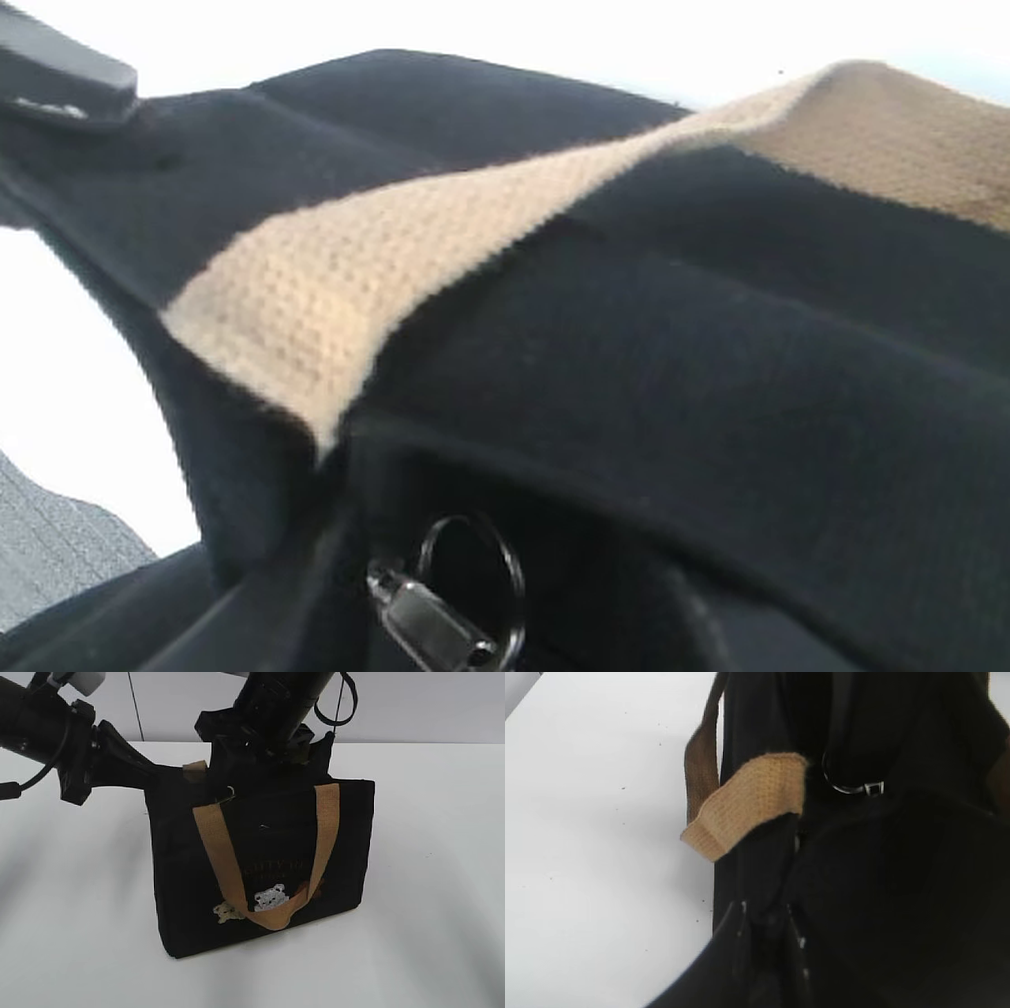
Question: What is the two-direction offset between the gripper axis and the zipper at (x=462, y=636) in m? Count right and up as positive.
Answer: [-0.004, -0.002]

